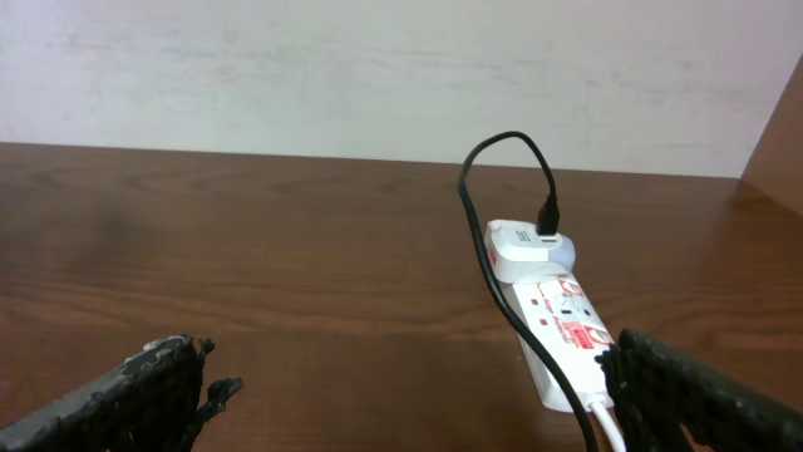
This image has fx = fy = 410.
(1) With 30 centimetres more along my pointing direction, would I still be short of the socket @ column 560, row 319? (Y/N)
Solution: N
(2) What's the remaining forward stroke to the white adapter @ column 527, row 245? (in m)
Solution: It's 0.225 metres.
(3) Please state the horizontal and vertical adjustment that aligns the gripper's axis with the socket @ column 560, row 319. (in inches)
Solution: In the end effector's frame, pointing the fingers straight at the socket @ column 560, row 319 calls for a shift of 4.8 inches to the right and 4.8 inches down.
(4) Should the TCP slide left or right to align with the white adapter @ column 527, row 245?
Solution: It's right for the white adapter @ column 527, row 245.
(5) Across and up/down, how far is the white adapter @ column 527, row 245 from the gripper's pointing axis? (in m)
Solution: It's 0.105 metres to the right and 0.083 metres down in the gripper's frame.
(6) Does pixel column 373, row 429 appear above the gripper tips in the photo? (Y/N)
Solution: N.
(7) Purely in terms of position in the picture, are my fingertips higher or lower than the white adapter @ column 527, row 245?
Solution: The fingertips are lower in the picture.
